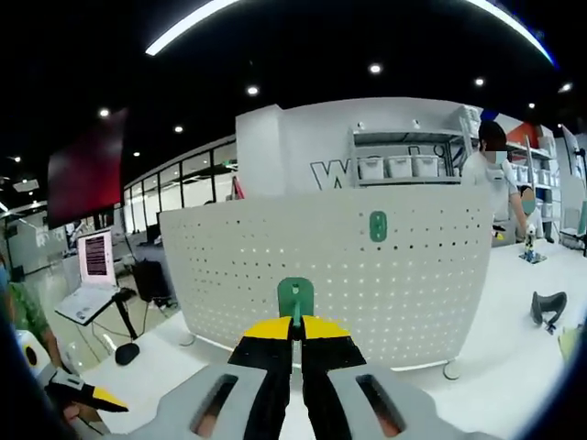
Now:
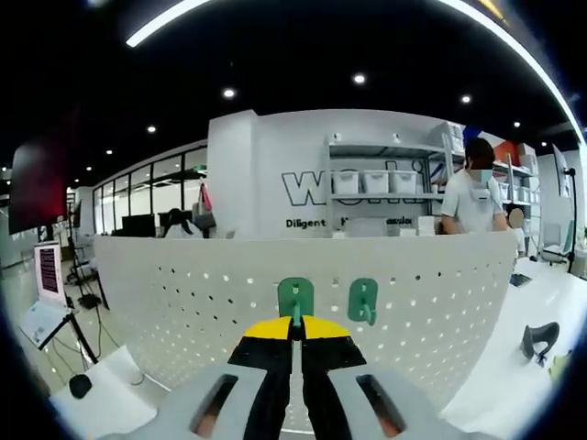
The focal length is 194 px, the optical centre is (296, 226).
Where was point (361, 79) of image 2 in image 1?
[377, 69]
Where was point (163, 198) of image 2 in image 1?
[194, 194]
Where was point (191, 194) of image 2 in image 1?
[222, 188]
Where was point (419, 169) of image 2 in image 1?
[441, 153]
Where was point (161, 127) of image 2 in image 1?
[188, 127]
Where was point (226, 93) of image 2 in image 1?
[249, 91]
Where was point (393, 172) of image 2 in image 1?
[416, 157]
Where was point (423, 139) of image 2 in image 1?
[443, 124]
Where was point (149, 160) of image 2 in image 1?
[177, 159]
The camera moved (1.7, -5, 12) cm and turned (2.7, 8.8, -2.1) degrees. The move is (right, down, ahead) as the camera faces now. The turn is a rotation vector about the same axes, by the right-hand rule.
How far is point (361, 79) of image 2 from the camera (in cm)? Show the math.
Match in image 1: (377, 69)
Lens distortion: too large to triangulate
Depth: about 166.0 cm
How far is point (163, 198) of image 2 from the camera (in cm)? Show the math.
Match in image 1: (194, 194)
Lens distortion: too large to triangulate
Depth: about 348.7 cm
